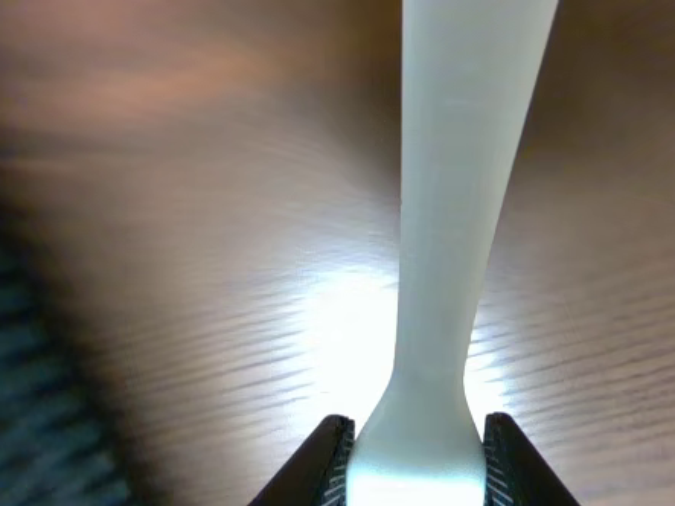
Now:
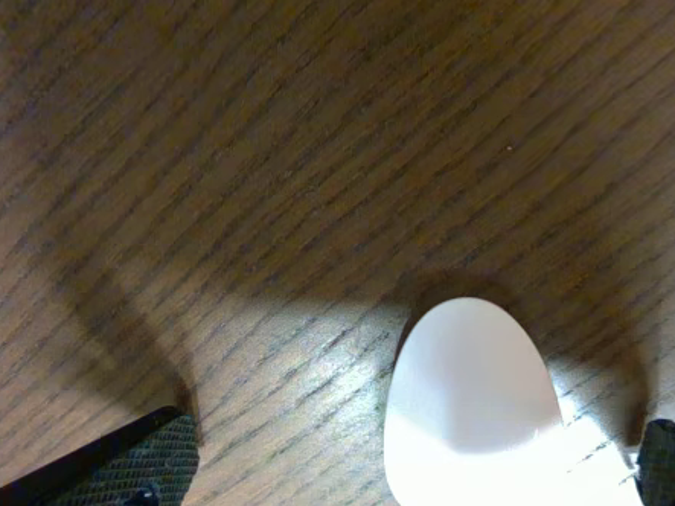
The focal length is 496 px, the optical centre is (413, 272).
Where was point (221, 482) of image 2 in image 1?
out of view
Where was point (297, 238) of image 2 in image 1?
out of view
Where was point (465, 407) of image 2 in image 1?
out of view
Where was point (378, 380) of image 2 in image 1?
out of view
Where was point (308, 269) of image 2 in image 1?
out of view
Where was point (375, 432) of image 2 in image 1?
out of view
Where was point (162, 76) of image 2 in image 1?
out of view
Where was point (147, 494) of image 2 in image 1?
on the gripper
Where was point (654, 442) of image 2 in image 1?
on the gripper
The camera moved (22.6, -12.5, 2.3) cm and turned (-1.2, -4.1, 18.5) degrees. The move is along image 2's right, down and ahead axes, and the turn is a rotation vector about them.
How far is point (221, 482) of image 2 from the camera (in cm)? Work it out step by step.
In image 1: out of view, so can't triangulate
Depth ≈ 10.4 cm
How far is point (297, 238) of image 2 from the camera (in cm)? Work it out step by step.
In image 1: out of view, so can't triangulate
Depth ≈ 8.4 cm
